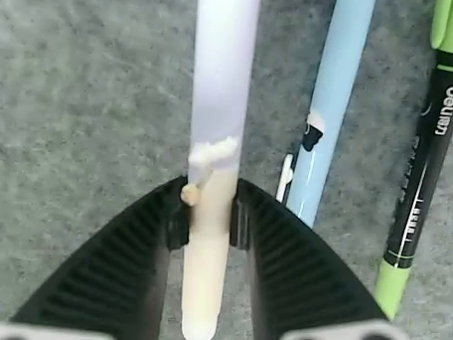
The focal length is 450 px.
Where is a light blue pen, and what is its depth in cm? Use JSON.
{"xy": [351, 33], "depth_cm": 13.4}
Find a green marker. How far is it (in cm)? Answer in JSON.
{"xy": [450, 74], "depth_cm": 13.4}
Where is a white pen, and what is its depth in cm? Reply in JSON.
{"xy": [229, 33], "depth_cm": 10.2}
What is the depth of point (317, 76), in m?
0.14
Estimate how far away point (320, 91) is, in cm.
14.0
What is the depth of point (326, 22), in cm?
14.0
